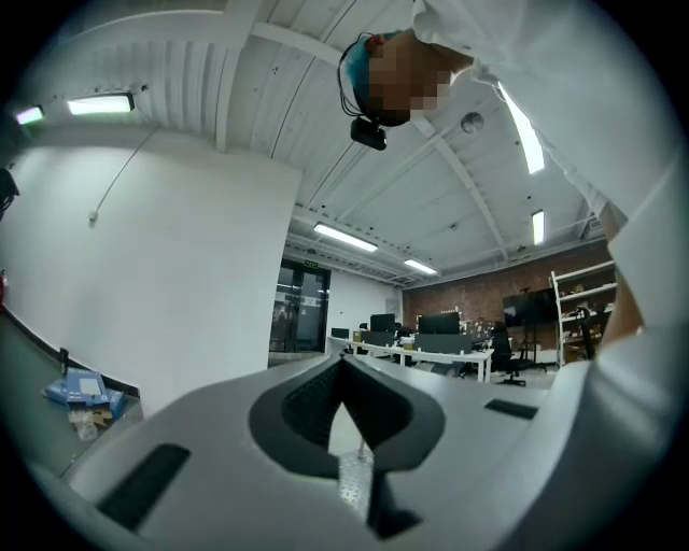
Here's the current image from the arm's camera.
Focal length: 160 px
depth check: pixel (233, 366) beyond pixel (340, 194)? No.
depth check: pixel (346, 205) beyond pixel (376, 164)? Yes.
depth check: pixel (413, 339) beyond pixel (449, 260)? No.
From this vantage point, how far off is pixel (449, 245)? ~3.25 meters.
how far is it pixel (449, 245) to pixel (449, 260) ~0.92 meters.
What's the 3D distance pixel (413, 339) to pixel (346, 205)? ~2.25 meters.
